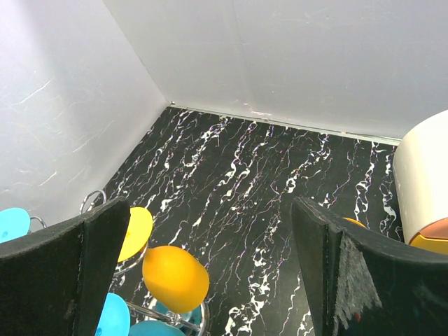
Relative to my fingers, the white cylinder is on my right.
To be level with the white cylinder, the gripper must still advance seven inches.
